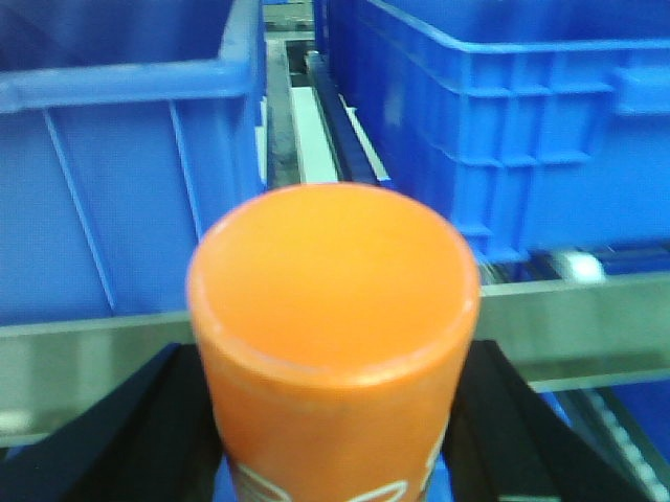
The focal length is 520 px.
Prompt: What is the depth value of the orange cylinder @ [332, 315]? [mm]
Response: Approximately 73 millimeters.

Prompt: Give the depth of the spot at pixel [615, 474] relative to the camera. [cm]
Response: Approximately 6.9 centimeters.

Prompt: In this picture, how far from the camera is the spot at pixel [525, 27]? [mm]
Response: Approximately 707 millimeters.

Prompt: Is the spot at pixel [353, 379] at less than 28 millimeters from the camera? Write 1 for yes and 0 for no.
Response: 0

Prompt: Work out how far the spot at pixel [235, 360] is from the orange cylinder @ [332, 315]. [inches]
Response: Approximately 0.6 inches.

